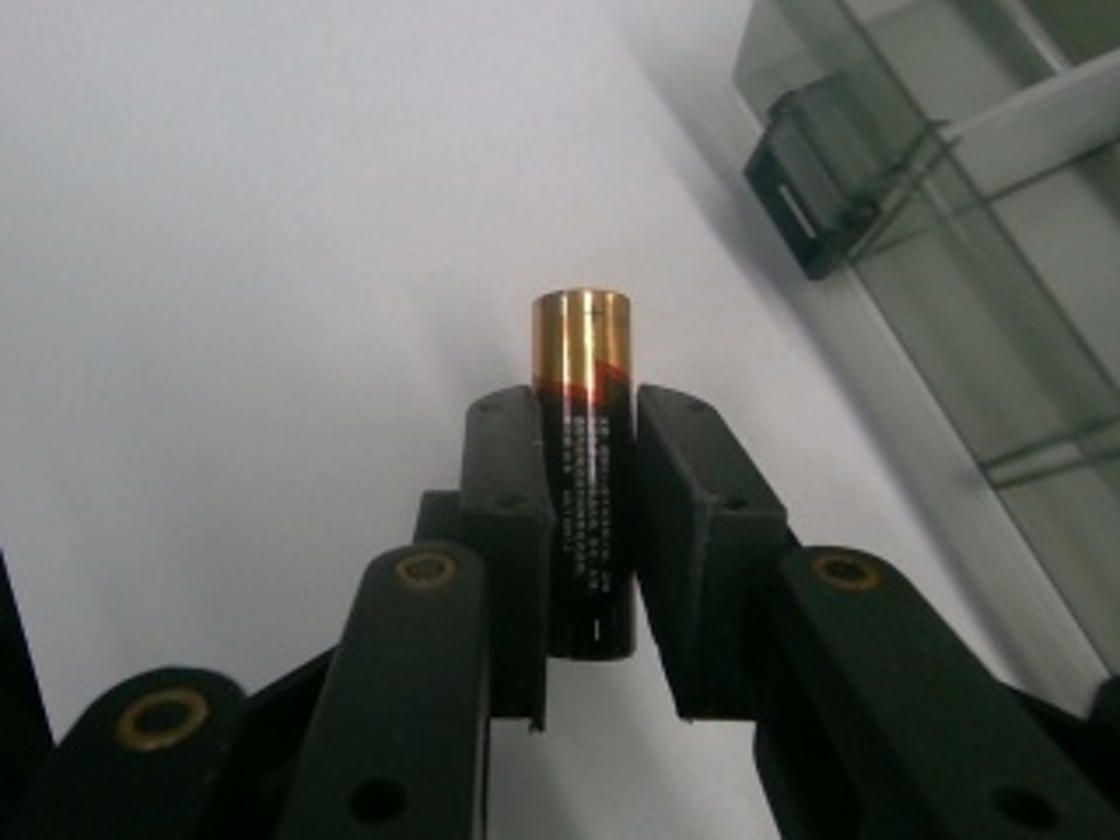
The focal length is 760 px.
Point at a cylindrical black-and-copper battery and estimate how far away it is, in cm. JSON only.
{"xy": [582, 330], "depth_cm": 8.9}
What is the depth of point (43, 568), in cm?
14.6
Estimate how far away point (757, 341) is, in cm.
14.8
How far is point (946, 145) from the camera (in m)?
0.11
